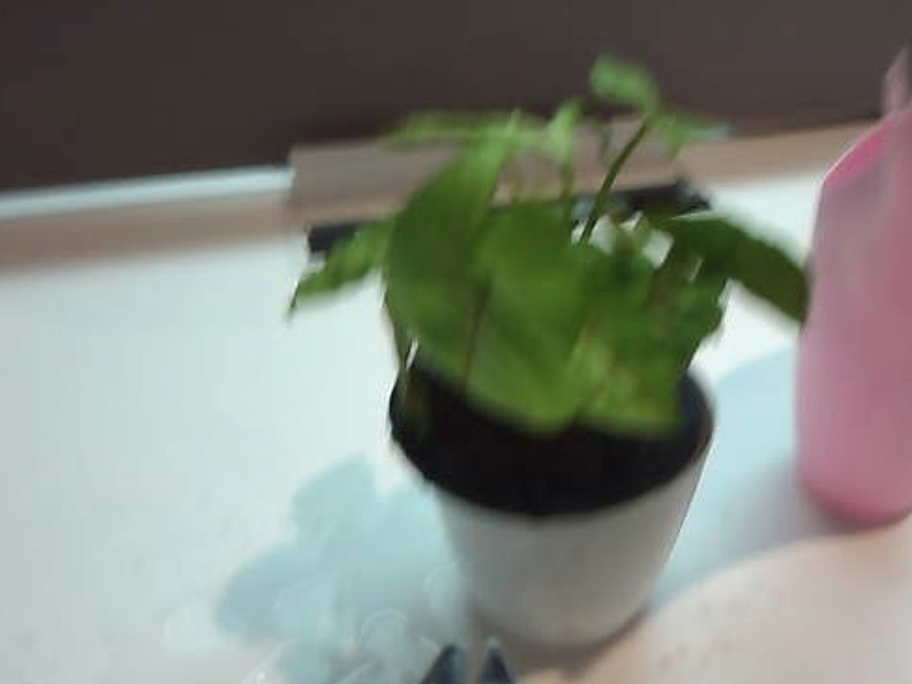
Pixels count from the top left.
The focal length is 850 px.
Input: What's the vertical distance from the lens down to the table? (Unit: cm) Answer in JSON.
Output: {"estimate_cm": 36.1}
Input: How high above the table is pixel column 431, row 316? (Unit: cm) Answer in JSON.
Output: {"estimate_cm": 21.8}
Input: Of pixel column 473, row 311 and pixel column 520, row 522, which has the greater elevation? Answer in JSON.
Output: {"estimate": "pixel column 473, row 311"}
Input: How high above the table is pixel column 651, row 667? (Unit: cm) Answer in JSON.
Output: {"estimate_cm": 0.0}
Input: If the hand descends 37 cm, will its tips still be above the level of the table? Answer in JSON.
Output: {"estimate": false}
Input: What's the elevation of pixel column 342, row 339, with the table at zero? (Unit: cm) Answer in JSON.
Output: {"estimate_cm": 0.0}
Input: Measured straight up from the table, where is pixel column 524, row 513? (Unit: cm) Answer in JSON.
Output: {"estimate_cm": 12.5}
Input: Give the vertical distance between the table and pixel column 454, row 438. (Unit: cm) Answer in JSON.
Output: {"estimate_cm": 12.7}
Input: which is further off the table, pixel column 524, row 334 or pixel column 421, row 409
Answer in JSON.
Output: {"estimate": "pixel column 524, row 334"}
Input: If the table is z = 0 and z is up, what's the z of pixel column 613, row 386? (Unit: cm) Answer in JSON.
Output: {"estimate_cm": 20.1}
